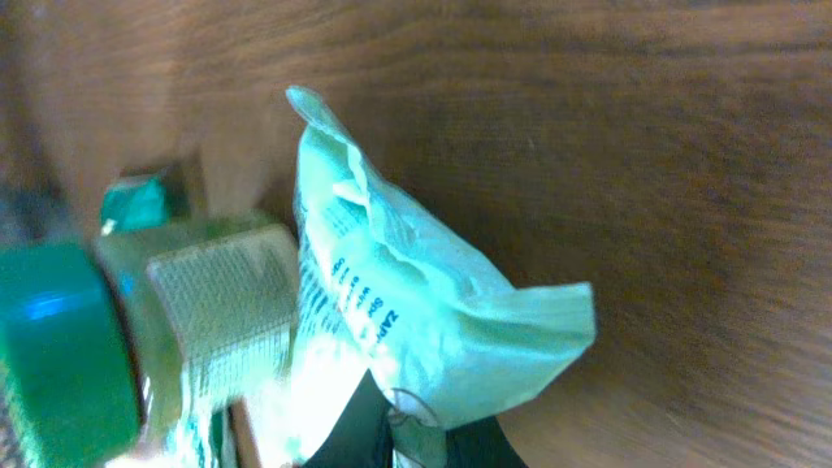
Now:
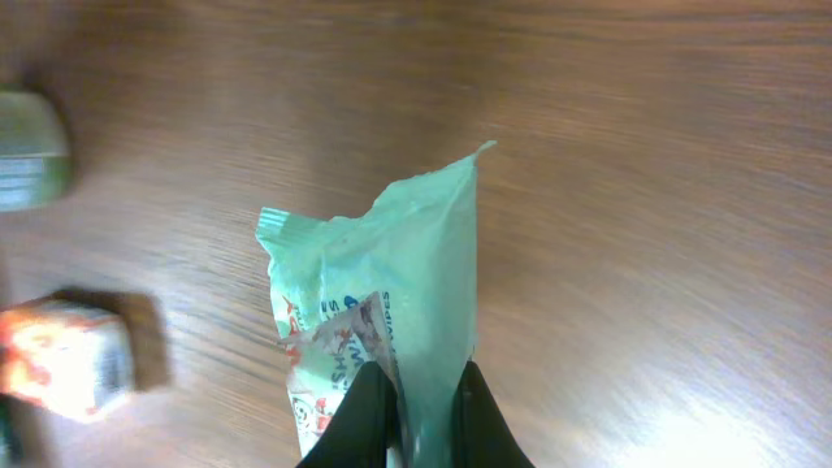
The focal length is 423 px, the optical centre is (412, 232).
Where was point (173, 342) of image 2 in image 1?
out of view
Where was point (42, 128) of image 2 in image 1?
[282, 277]
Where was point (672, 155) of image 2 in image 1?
out of view
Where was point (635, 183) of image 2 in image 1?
out of view
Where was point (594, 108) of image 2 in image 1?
out of view
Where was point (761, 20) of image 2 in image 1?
out of view
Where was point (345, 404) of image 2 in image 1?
on the gripper
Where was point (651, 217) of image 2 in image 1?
out of view
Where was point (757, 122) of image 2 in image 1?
out of view
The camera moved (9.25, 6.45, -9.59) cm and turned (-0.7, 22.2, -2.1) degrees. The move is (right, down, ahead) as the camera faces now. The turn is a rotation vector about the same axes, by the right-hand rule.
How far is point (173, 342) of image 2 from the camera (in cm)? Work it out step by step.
In image 1: out of view, so can't triangulate
Estimated depth ≈ 22.8 cm
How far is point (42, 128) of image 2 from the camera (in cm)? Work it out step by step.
In image 1: (282, 277)
Lens distortion: small
Without the rotation = (282, 277) rotated by (0.7, -22.2, 2.1) degrees = (64, 272)
Disparity in y = 272 - 128 = 144 px
Pixels from centre = 272 - 232 = 40 px
Depth = (focal length · move down - pixels from centre · move ahead) / disparity = (423 · 6.45 - 40 · (-9.59)) / 144 = (2728.35 - (-383.6)) / 144 = 3111.95 / 144 = 21.6 cm
